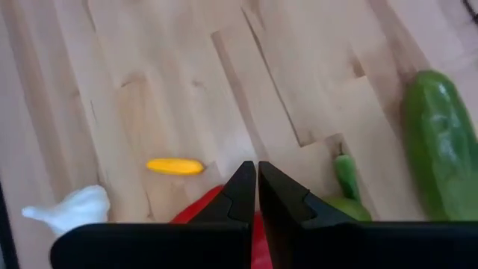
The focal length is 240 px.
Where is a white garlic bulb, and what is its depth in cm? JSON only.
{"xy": [71, 207], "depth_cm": 24.0}
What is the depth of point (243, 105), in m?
0.26
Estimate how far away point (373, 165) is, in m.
0.23
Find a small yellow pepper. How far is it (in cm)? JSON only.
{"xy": [174, 166], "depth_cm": 25.3}
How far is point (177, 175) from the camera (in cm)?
26.7
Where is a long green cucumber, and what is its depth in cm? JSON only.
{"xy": [442, 142], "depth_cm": 19.3}
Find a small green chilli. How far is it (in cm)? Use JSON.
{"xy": [345, 177], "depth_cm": 22.6}
